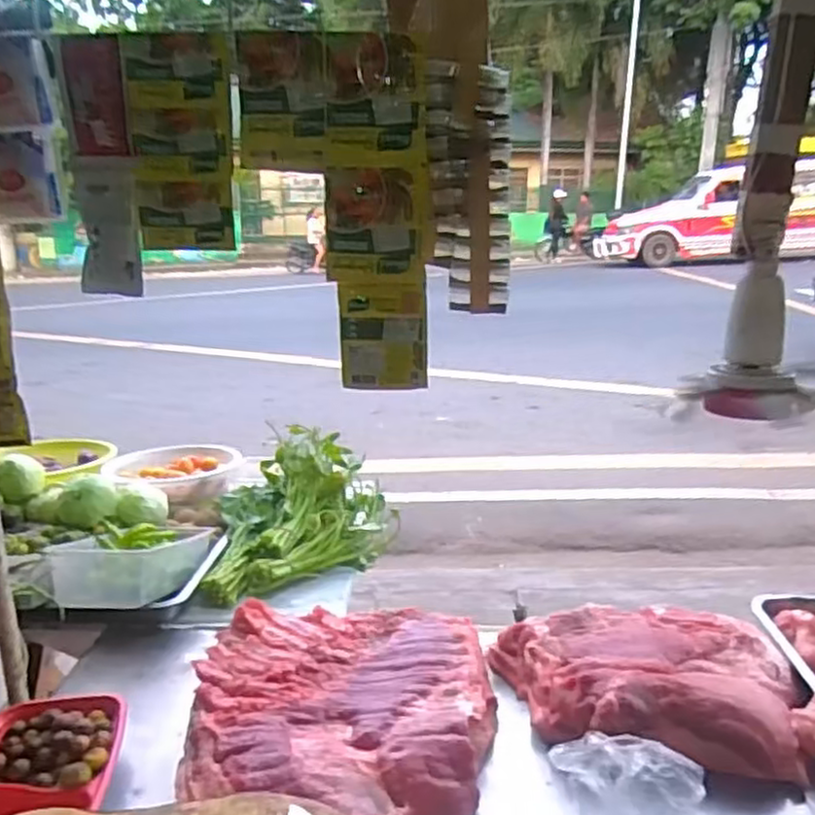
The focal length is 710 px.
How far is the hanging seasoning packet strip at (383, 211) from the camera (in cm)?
67.3
